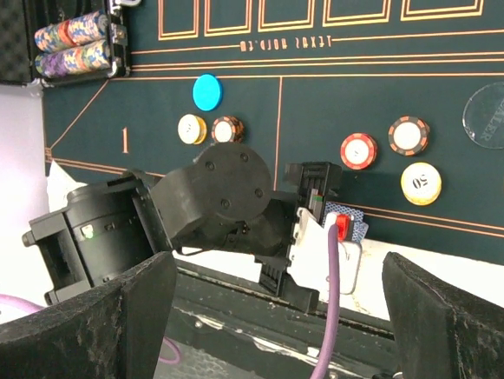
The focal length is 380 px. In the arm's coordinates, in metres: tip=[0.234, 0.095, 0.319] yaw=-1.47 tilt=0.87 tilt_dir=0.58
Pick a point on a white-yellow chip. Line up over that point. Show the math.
White-yellow chip: pixel (420, 176)
Where the gripper would land: (423, 197)
Error right in the image ≈ -0.005 m
Error up in the image ≈ 0.023 m
Image right, in the arm's axes = (cos(yaw), sin(yaw)) = (cos(-1.47), sin(-1.47)) = (0.101, -0.995)
Image up, in the arm's axes = (-sin(yaw), cos(yaw)) = (0.995, 0.101)
Move = error right × image right + error up × image up = -0.005 × (0.101, -0.995) + 0.023 × (0.995, 0.101) = (0.022, 0.007) m
Goal = tip + move = (0.234, 0.095) + (0.022, 0.007) = (0.256, 0.102) m
Distance to move = √(0.022² + 0.007²) = 0.023 m
Lined up already (within 0.02 m)? 0.023 ≥ 0.02, so no
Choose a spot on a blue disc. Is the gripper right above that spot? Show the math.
Blue disc: pixel (208, 87)
Where the gripper would land: (423, 197)
Error right in the image ≈ -0.298 m
Error up in the image ≈ 0.145 m
Image right, in the arm's axes = (cos(yaw), sin(yaw)) = (cos(-1.47), sin(-1.47)) = (0.101, -0.995)
Image up, in the arm's axes = (-sin(yaw), cos(yaw)) = (0.995, 0.101)
Move = error right × image right + error up × image up = -0.298 × (0.101, -0.995) + 0.145 × (0.995, 0.101) = (0.114, 0.311) m
Goal = tip + move = (0.234, 0.095) + (0.114, 0.311) = (0.348, 0.406) m
Distance to move = √(0.114² + 0.311²) = 0.331 m
Lined up (within 0.02 m)? 0.331 ≥ 0.02, so no
